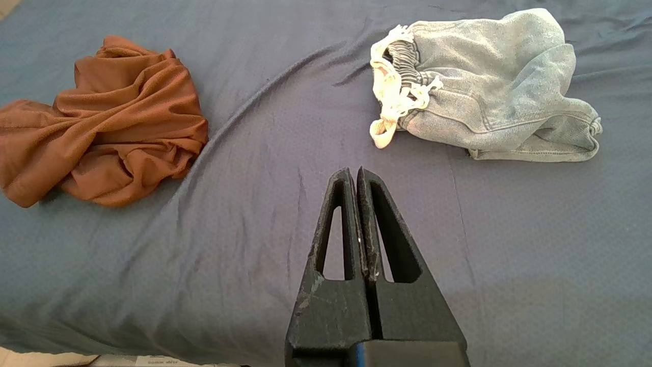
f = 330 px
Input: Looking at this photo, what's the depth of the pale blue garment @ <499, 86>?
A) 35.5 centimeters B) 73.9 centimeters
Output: A)
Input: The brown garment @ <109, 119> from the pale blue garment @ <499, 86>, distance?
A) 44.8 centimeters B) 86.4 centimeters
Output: A)
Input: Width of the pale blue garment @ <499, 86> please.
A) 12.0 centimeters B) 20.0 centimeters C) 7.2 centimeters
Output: B)
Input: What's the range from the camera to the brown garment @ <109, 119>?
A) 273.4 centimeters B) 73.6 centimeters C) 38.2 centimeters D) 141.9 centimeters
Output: C)
